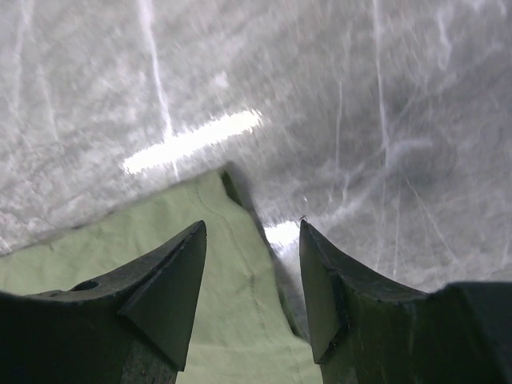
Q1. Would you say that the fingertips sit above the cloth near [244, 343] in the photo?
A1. yes

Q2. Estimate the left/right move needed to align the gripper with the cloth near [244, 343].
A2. 7 millimetres left

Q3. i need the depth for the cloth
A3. roughly 220 millimetres

